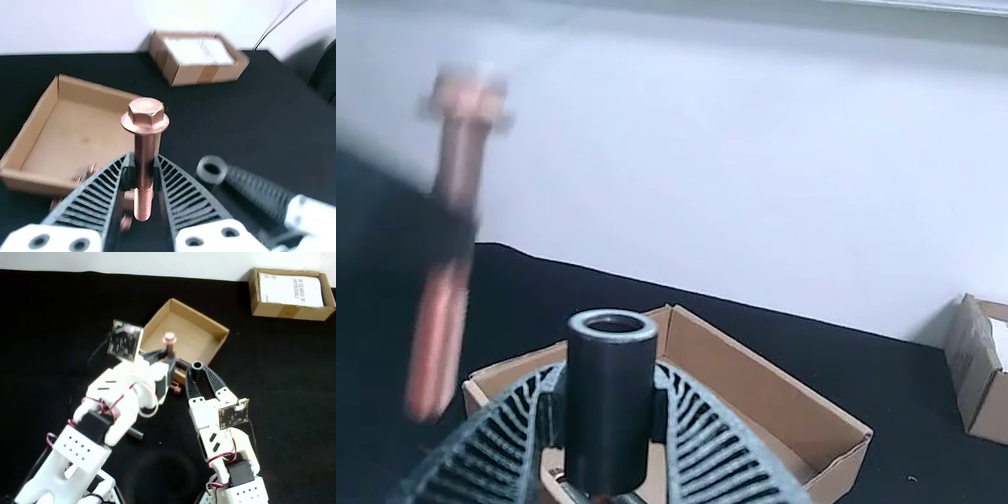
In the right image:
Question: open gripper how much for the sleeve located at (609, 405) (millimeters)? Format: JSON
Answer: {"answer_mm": 20}

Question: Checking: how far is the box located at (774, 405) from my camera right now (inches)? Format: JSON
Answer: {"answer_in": 13.2}

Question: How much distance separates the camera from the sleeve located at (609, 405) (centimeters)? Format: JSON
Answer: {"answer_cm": 11.8}

